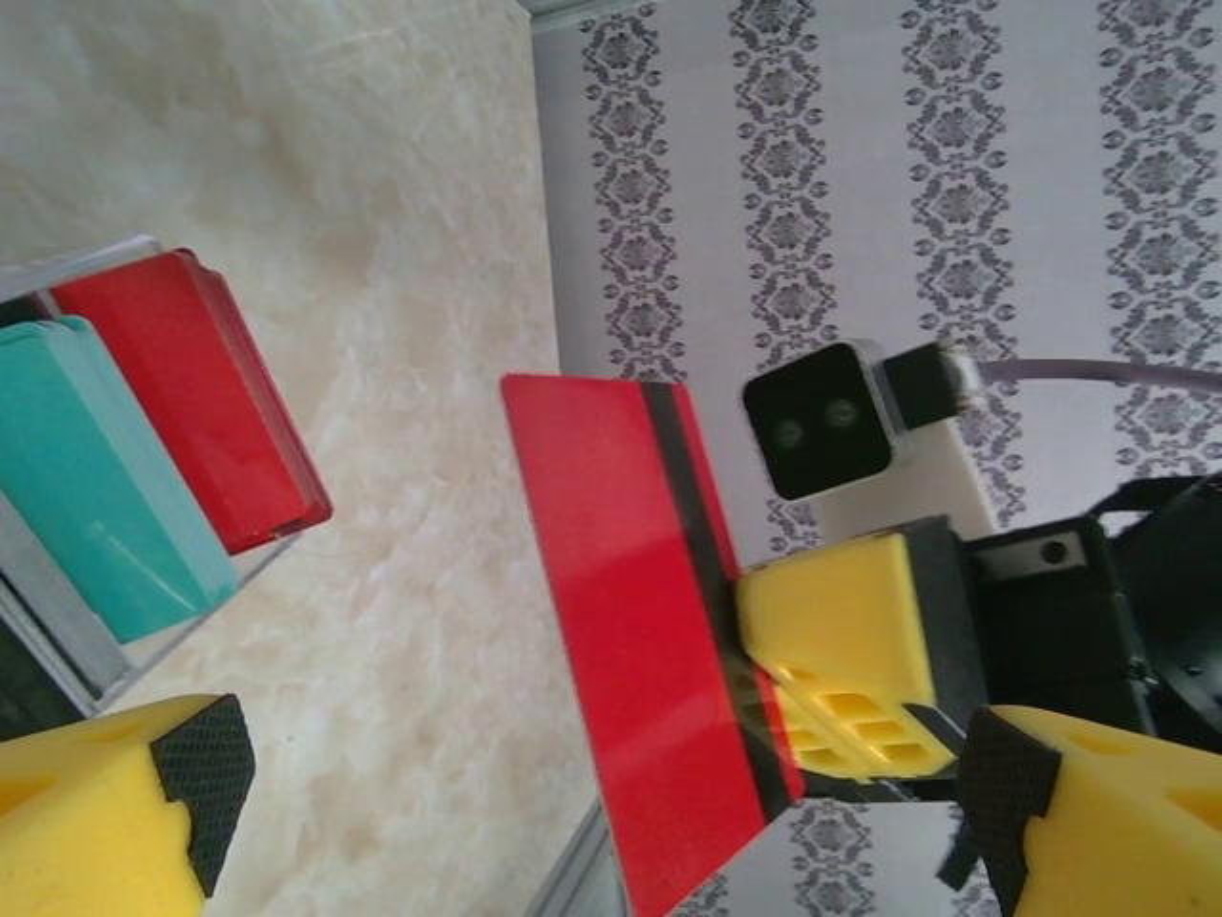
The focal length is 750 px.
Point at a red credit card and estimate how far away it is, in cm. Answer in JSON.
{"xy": [694, 763], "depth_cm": 12.6}
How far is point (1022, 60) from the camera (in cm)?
57.4
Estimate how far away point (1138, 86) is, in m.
0.552
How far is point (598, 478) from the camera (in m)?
0.124
